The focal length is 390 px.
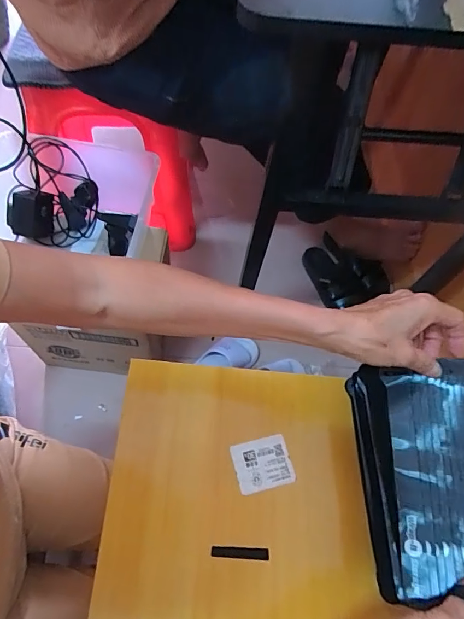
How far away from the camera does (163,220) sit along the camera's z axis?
1.020 m

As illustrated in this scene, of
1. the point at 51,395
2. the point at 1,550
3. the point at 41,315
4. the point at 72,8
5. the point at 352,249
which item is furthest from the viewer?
the point at 352,249

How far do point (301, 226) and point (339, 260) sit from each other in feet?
0.481

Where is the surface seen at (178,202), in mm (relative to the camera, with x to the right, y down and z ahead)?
(-143, -281, 1033)

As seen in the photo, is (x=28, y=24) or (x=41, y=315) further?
(x=28, y=24)

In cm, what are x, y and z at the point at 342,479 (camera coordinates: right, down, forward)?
(11.5, 17.9, 42.1)

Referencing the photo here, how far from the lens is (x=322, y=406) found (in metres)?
0.441

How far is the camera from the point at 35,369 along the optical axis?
923 mm

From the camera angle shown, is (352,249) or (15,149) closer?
(15,149)

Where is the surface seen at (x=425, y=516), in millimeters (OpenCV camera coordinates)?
(164, 177, 345)

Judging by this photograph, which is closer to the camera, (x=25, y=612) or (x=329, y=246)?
(x=25, y=612)

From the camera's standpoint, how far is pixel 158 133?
0.821m

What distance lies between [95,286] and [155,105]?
499 millimetres

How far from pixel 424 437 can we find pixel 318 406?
10.9 cm

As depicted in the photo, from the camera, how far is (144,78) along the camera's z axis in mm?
647

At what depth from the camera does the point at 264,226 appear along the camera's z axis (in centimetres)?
72.2

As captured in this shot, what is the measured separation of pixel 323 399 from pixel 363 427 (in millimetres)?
53

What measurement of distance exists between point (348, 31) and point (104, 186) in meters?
0.506

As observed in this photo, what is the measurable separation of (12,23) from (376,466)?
1931 millimetres

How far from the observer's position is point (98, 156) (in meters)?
0.694

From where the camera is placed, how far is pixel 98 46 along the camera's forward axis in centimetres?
57.6

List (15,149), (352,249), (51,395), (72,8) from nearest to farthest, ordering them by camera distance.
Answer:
(72,8)
(15,149)
(51,395)
(352,249)

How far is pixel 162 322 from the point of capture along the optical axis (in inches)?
13.36
